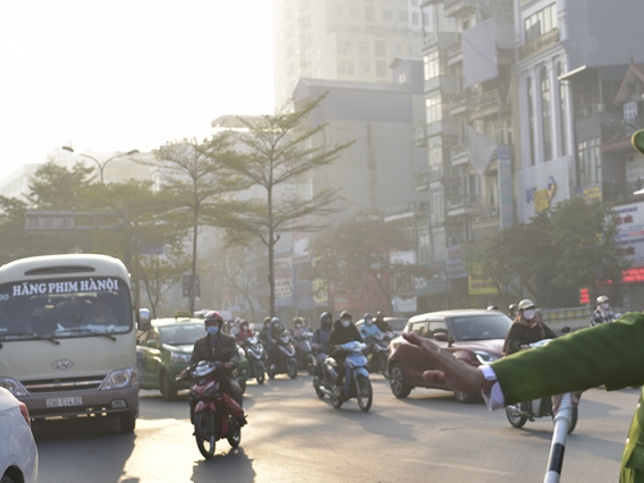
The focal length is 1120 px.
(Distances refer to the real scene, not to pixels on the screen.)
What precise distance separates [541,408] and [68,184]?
54973mm

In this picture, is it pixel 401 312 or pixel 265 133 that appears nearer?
pixel 265 133

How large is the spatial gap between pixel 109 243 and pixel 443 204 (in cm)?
2371

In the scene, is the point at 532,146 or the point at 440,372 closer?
the point at 440,372

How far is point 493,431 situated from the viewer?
1472cm

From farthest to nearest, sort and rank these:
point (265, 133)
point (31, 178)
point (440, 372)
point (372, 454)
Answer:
point (31, 178) → point (265, 133) → point (372, 454) → point (440, 372)

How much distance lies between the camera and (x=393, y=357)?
9.24 ft

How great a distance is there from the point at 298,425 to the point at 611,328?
14.5 metres

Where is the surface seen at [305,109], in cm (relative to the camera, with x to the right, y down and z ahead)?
(-69, -559, 4729)

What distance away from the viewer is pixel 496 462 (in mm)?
11658

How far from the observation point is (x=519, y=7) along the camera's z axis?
6511cm

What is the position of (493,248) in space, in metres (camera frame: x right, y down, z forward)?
(8.87, 0.38, 57.36)

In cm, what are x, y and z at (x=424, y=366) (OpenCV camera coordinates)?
(24, 30, 264)

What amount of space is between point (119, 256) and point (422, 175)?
950 inches

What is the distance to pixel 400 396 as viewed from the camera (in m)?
21.8

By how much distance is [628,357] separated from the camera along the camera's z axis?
251 cm

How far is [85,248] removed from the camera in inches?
2628

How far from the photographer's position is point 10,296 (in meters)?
16.4

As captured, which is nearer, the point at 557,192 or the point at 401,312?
the point at 557,192

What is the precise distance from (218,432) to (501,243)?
44909 mm

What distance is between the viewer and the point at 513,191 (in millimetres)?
64506

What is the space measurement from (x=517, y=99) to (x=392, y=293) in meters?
15.3

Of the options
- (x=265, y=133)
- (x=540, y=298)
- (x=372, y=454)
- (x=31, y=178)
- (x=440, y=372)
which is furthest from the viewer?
(x=31, y=178)
